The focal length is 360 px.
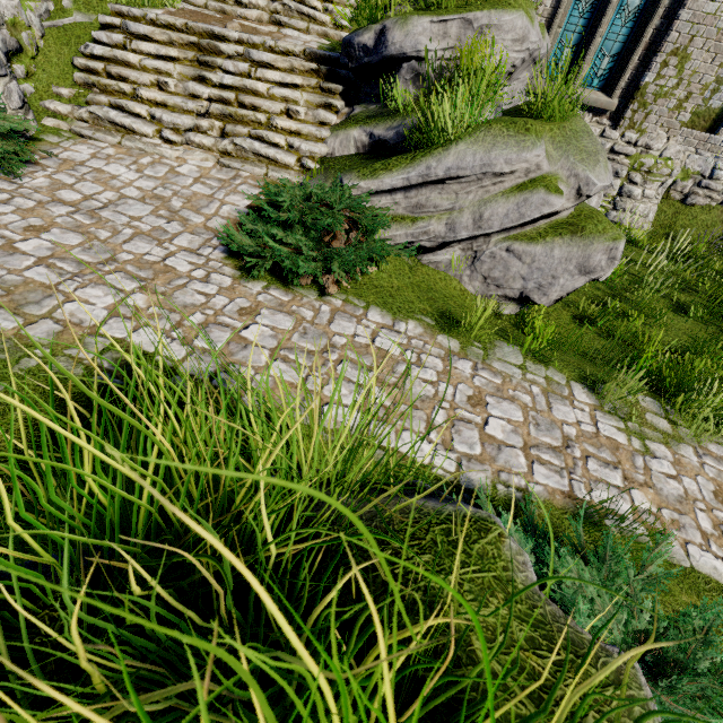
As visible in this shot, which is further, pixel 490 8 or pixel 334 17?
pixel 334 17

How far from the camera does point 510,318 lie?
19.7 ft

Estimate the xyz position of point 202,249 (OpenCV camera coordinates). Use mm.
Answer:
(-2122, -1502, 4832)

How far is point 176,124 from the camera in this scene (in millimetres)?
6309

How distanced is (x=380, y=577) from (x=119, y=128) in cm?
813

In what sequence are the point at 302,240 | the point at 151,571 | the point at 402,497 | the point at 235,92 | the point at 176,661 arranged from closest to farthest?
the point at 176,661 < the point at 151,571 < the point at 402,497 < the point at 302,240 < the point at 235,92

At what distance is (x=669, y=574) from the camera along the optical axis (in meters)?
2.08

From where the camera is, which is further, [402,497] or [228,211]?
[228,211]

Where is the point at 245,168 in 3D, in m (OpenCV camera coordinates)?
(-1.98, -3.29, 6.17)

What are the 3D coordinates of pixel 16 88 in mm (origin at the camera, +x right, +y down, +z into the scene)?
(-5422, -4286, 5680)

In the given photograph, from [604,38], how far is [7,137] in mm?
12500

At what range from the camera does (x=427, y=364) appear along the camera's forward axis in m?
4.27

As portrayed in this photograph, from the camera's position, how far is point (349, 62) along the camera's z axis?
6.41 m

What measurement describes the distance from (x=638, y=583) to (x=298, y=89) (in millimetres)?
8546

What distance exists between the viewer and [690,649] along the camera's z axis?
6.35 feet

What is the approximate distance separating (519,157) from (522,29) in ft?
9.52

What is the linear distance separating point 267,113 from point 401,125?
8.95ft

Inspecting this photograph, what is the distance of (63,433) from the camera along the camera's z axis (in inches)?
34.4

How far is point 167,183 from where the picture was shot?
568 centimetres

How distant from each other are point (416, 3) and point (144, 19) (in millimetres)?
5271

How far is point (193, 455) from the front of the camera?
44.7 inches

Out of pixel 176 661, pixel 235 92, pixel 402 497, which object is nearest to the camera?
pixel 176 661
